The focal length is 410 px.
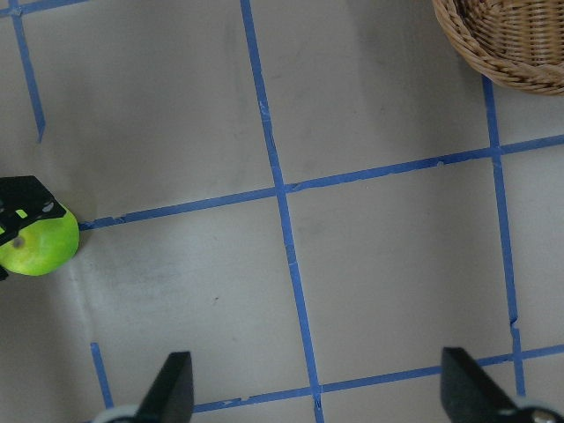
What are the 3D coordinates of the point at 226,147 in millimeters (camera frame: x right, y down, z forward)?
(-66, -66, 440)

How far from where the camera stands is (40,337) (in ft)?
1.548

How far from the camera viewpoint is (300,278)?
459 mm

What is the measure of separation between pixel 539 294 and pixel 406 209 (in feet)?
0.595

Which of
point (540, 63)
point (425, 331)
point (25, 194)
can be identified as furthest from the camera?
point (425, 331)

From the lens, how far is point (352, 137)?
437 mm

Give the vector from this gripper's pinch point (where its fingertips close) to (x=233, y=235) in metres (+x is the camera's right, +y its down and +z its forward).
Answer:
(-0.071, -0.030, 0.293)

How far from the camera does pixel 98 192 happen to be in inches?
17.67

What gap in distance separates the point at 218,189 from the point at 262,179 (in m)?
0.050

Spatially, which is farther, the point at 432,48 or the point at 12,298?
the point at 12,298

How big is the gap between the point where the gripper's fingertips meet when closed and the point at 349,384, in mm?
353

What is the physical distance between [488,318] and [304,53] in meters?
0.358

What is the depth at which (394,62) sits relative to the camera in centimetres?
42.5

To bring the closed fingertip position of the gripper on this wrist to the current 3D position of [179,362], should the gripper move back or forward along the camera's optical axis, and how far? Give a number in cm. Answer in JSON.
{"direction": "back", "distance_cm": 2.5}

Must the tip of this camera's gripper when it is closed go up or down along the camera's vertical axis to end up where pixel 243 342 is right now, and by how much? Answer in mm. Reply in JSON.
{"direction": "down", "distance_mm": 94}

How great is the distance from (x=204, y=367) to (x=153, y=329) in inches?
2.91

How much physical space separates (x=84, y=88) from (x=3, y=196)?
161 mm

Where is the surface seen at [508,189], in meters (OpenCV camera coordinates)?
(0.239, -0.021, 0.441)

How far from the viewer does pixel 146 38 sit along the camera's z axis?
0.426 metres

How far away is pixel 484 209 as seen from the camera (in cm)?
44.5

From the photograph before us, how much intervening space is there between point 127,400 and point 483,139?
50.2 cm

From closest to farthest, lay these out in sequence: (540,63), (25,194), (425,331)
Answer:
(25,194) → (540,63) → (425,331)

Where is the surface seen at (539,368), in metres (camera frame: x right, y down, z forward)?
(0.292, 0.186, 0.469)

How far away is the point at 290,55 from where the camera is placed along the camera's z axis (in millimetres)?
426

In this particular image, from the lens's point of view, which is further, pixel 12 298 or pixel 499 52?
pixel 12 298

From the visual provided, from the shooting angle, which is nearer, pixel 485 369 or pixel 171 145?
pixel 171 145

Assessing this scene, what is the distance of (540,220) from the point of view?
1.460 feet
